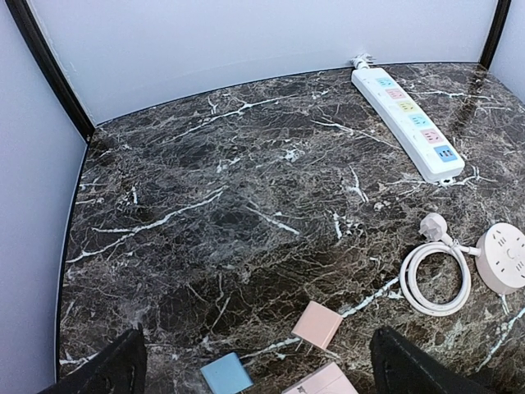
Reading the camera's view from left to right, is the gripper reached after the power strip near (435, 156)?
no
Would someone who claims the plug near (432, 227) lies right of the image centre be mistaken?
no
Scanning the gripper right-to-left across the camera view, does it line up with the power strip near (435, 156) before or after crossing where it is now?
before
